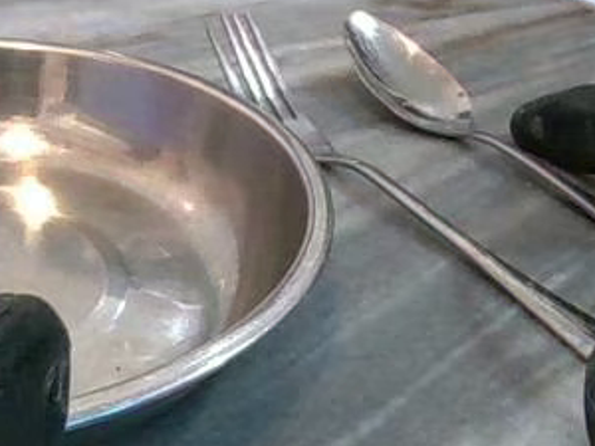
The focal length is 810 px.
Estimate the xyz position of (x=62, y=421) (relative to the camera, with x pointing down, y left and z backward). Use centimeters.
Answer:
(2.5, 3.0, -9.9)

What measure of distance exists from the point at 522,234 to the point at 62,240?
0.455 ft

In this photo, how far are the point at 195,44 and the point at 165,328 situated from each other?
19.4cm

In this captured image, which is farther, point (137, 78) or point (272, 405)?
point (137, 78)

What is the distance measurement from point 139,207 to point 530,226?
0.123m

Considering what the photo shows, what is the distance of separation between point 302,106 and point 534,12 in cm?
22.7

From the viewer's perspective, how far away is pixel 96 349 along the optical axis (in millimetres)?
179

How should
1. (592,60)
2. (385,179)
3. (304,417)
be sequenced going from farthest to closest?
(592,60), (385,179), (304,417)

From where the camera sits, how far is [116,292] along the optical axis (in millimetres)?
197

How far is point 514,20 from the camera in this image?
1.504 ft

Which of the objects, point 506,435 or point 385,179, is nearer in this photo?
point 506,435

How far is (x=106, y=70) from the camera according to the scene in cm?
23.3

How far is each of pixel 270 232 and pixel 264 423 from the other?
0.171 feet

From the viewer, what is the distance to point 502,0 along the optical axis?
1.611ft

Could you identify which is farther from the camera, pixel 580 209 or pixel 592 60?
pixel 592 60

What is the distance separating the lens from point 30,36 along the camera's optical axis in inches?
13.22

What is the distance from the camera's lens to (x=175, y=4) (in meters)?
0.395

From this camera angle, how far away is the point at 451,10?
460 millimetres

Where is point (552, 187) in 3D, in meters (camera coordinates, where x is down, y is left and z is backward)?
(-0.012, -0.089, -0.285)

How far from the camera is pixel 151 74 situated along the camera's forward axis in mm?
232

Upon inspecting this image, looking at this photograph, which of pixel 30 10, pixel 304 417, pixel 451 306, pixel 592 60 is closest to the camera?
pixel 304 417

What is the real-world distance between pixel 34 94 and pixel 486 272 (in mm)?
138

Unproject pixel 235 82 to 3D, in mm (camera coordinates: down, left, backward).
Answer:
(-54, 24, -321)
